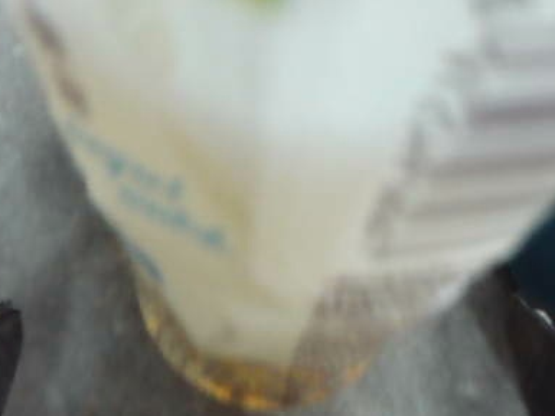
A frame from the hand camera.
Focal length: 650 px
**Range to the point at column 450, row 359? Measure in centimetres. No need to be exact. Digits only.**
17

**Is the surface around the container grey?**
Yes, it is grey.

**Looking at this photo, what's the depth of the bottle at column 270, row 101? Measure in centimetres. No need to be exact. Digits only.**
5

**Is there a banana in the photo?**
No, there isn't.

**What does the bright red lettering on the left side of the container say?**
The lettering there is blue, not red, and too blurry to read reliably.

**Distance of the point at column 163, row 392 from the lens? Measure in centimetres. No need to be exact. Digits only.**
16

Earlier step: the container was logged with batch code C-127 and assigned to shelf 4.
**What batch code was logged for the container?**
C-127

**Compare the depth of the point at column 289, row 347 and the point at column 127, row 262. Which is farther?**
point at column 127, row 262

